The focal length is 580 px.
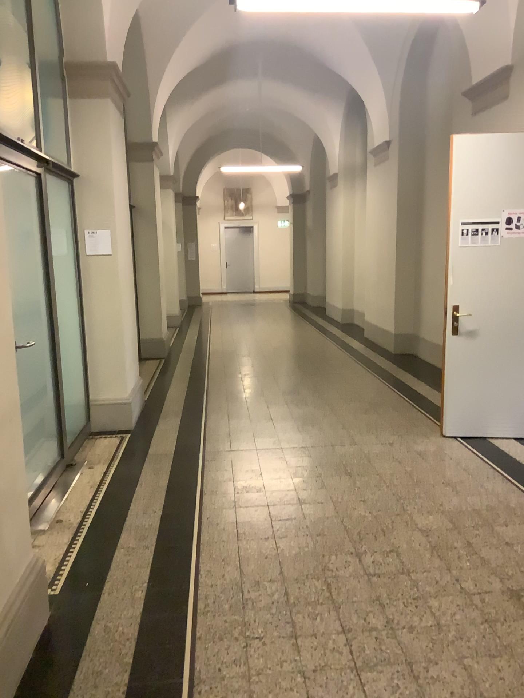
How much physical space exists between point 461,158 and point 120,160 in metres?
2.75

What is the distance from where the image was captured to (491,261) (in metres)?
4.45

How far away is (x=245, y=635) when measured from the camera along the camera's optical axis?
2346 mm

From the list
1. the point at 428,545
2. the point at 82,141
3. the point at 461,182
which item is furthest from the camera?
the point at 82,141

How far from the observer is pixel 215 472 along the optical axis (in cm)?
410

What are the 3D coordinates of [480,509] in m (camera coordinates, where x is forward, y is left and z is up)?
(3.40, -1.29, -0.99)

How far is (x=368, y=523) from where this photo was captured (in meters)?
3.27

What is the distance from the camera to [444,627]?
2.37m

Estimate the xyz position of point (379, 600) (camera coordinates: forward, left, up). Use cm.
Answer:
(256, -52, -114)

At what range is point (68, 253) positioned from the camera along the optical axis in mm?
4832

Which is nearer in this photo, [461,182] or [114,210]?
[461,182]

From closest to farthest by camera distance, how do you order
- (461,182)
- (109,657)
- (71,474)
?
(109,657) < (71,474) < (461,182)

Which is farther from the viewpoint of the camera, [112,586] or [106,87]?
[106,87]

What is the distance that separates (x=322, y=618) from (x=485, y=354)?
284 cm

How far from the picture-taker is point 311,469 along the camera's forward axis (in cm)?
410

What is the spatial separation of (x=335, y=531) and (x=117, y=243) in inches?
119

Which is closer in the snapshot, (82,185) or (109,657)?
(109,657)

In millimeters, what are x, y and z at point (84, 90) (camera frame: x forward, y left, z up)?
(4668, 1420, 2027)

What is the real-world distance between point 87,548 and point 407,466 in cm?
221

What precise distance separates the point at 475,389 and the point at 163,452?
252 centimetres

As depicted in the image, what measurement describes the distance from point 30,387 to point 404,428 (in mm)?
3053

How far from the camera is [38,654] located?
227 cm

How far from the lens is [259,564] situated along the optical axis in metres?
2.88
